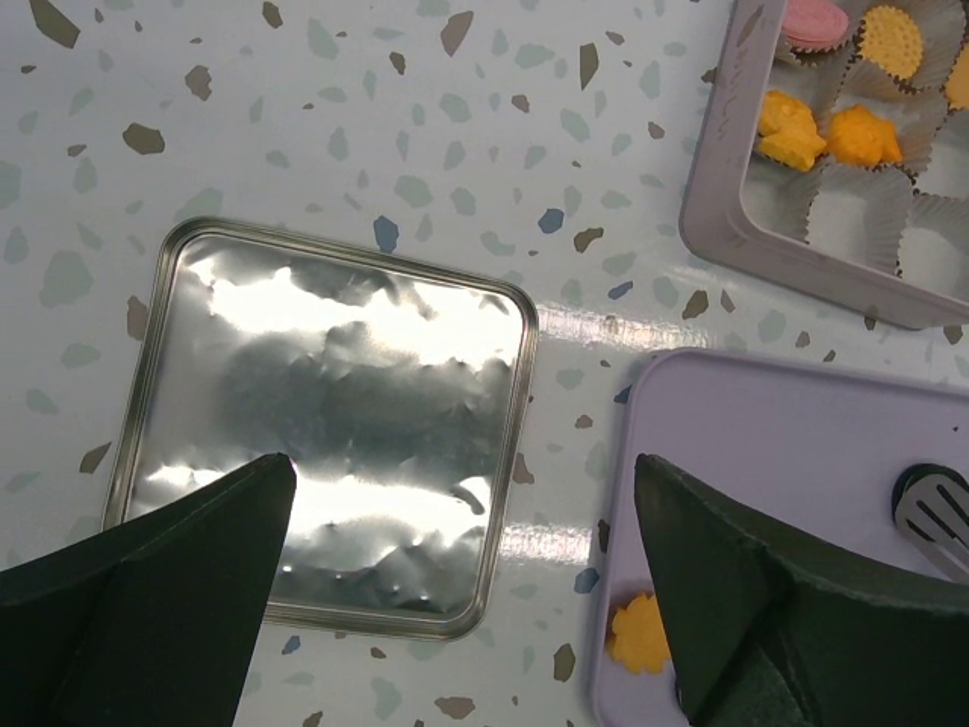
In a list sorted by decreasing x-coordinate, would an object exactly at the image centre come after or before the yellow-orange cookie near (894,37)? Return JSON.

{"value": "after"}

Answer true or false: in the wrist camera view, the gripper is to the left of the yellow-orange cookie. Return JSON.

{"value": "true"}

